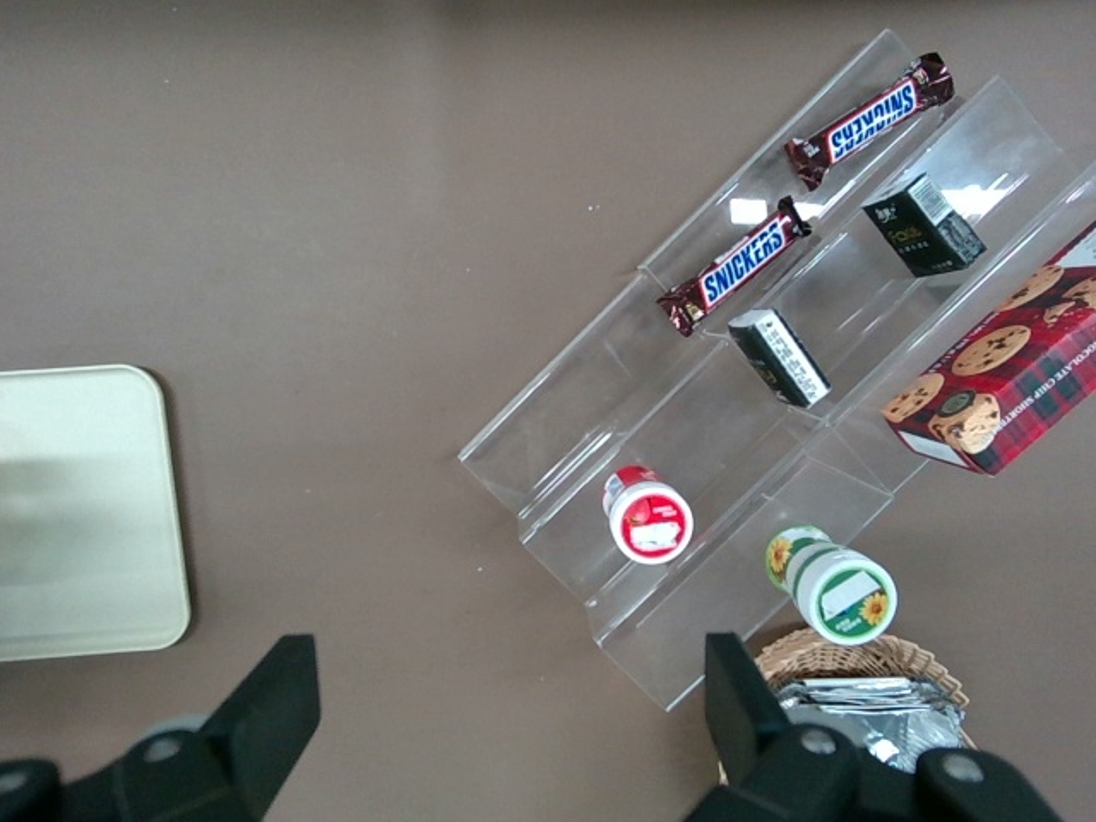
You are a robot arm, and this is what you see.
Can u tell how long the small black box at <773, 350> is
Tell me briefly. 7.6 cm or so.
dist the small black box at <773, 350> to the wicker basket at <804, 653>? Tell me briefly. Estimated: 30.9 cm.
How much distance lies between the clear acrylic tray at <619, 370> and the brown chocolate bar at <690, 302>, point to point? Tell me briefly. It's about 11.3 cm.
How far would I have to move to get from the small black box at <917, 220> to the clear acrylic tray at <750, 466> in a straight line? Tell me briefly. Looks like 24.4 cm.
